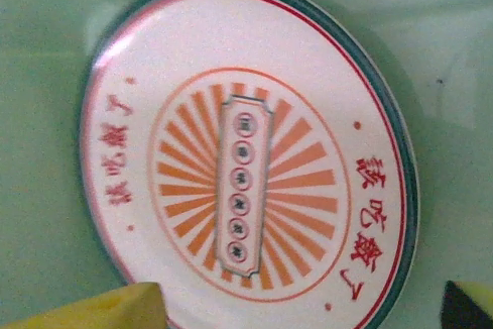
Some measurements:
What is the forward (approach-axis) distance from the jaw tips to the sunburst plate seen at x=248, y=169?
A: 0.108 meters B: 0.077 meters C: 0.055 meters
B

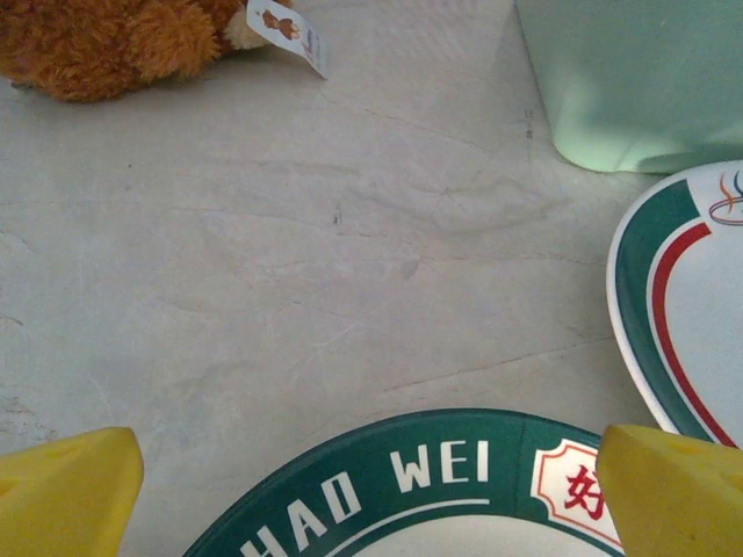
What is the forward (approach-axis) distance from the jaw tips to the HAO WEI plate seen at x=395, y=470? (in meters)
0.019 meters

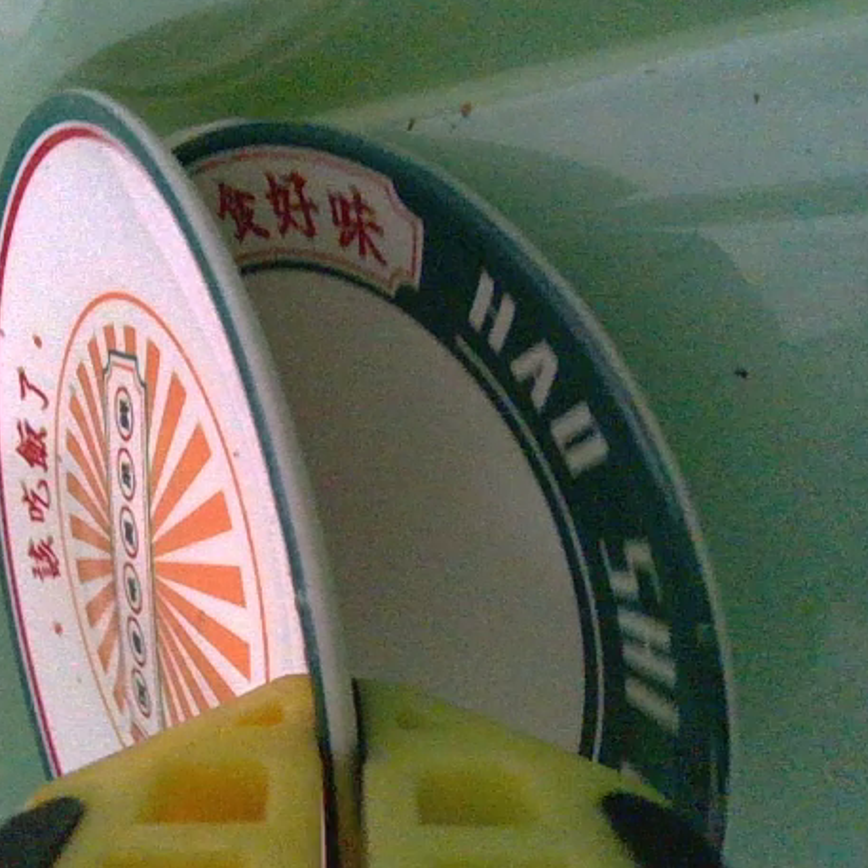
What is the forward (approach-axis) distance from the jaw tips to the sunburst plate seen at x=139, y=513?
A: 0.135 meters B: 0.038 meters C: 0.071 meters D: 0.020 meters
C

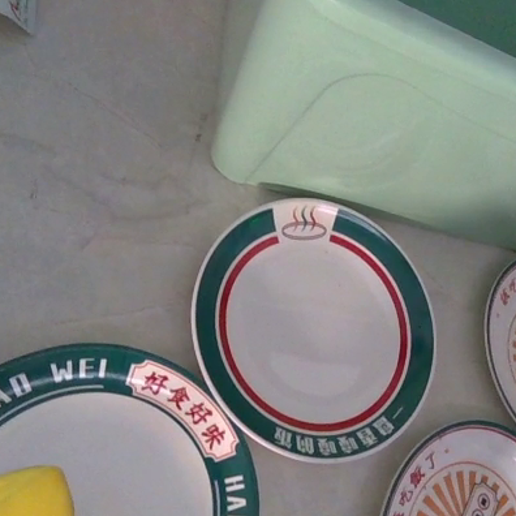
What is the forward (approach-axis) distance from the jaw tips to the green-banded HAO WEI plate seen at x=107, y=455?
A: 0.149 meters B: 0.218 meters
A

